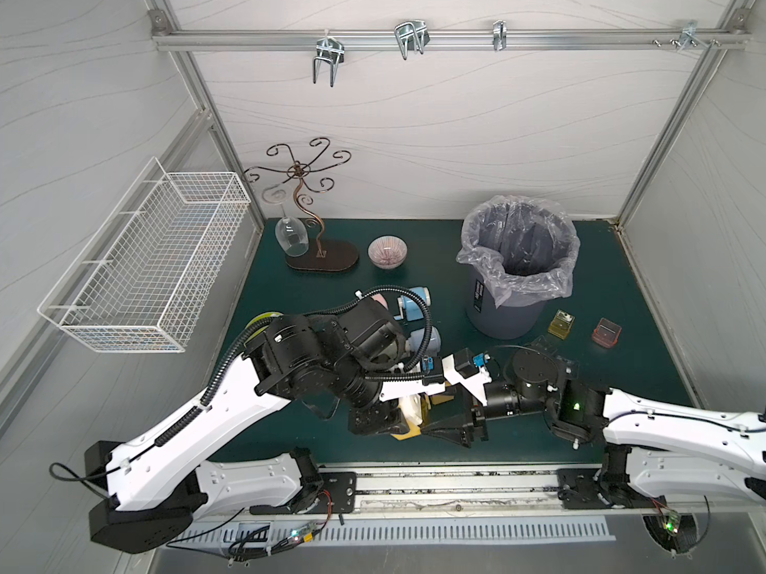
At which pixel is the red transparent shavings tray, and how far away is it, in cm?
(606, 333), 97.5 cm
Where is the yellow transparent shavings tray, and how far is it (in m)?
(561, 324), 0.995 m
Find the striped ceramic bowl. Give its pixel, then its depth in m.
(387, 251), 1.135 m
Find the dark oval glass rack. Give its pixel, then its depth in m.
(340, 256), 1.133 m
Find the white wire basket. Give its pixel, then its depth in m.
(144, 281), 0.698 m
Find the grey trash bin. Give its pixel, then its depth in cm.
(508, 322), 98.0 cm
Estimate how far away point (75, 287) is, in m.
0.59
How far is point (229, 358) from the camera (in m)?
0.40
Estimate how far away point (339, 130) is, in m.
1.01
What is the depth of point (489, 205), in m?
0.87
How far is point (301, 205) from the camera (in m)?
0.99
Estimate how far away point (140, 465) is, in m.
0.38
